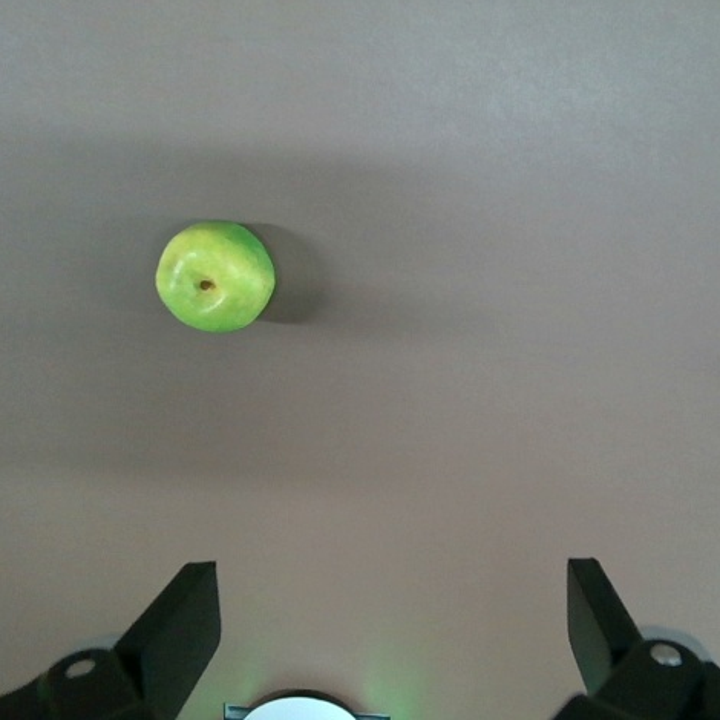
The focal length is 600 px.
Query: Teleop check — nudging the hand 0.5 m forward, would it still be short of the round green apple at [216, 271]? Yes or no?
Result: no
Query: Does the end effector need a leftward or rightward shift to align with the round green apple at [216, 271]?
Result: left
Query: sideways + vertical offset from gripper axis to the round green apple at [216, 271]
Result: left 0.137 m, then up 0.088 m
